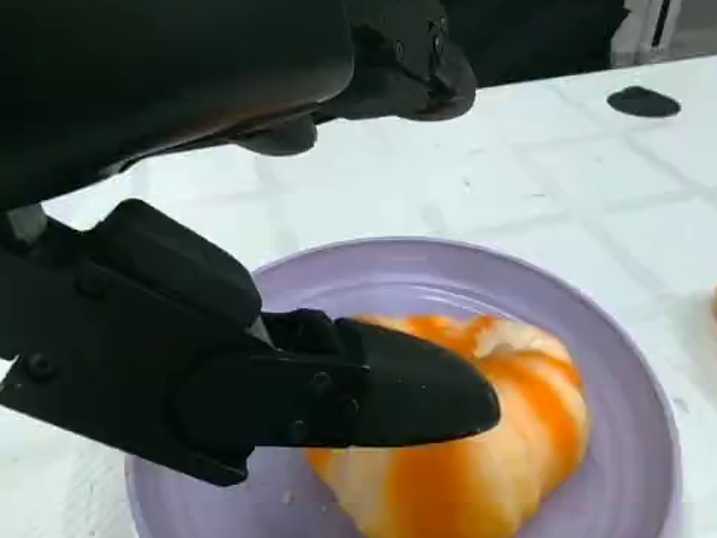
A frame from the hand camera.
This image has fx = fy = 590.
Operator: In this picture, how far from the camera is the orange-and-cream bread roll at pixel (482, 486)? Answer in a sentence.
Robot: It's roughly 17.0 centimetres from the lens.
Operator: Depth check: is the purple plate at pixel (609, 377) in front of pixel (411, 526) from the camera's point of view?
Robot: no
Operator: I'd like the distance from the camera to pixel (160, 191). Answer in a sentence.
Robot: That's 39.9 centimetres.
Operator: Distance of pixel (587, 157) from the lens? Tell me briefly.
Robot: About 43.2 centimetres from the camera.
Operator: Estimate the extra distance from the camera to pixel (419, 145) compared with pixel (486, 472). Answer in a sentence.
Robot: My estimate is 28.4 centimetres.
